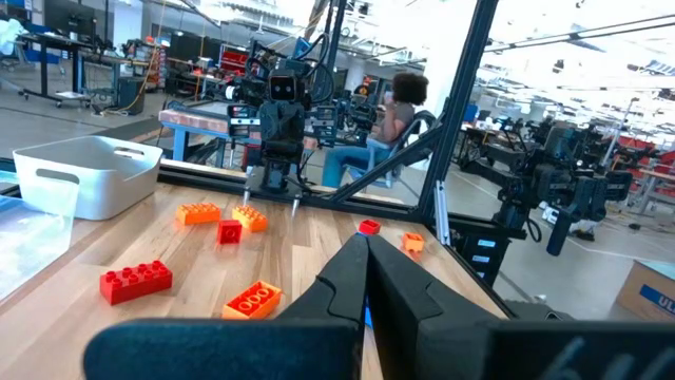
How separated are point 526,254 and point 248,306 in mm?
3475

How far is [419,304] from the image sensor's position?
0.215ft

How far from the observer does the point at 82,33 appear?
3.994 m

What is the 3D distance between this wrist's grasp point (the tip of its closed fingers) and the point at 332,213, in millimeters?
656

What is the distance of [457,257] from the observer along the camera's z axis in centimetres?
67.5

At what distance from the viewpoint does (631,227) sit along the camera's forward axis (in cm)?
488.5

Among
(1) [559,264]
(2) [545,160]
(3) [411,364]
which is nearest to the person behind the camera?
(3) [411,364]

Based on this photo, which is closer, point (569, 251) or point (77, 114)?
point (569, 251)

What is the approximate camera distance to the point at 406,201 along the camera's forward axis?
35.86 inches

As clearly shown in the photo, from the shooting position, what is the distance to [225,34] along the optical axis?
400.8 centimetres

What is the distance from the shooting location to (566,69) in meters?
4.283

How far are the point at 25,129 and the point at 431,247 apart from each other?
4180 millimetres

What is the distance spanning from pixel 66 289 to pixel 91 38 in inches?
194.51

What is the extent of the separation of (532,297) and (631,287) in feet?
3.456

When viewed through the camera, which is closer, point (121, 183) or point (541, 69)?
point (121, 183)

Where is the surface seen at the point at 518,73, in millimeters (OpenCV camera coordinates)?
(2345, -1571, 4448)

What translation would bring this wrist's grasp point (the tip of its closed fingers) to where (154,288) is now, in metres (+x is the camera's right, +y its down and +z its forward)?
(-0.220, 0.089, 0.276)

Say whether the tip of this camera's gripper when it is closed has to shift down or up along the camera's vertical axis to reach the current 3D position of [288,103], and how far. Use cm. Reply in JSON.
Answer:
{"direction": "up", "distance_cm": 18.6}

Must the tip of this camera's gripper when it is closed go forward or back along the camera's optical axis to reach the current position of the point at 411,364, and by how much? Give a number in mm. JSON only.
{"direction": "back", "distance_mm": 43}

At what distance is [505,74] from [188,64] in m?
4.044

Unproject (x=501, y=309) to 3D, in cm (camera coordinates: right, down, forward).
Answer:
(24.8, 17.9, 52.0)

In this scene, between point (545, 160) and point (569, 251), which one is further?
point (569, 251)

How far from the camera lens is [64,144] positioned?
1.882ft

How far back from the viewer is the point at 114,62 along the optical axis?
4.108 meters

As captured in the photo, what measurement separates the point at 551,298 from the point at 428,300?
2.999 m

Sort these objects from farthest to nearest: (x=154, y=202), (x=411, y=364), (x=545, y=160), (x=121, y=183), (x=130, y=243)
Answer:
(x=545, y=160) > (x=154, y=202) > (x=121, y=183) > (x=130, y=243) > (x=411, y=364)

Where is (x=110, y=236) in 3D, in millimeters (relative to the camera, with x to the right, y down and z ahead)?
(-321, 61, 474)
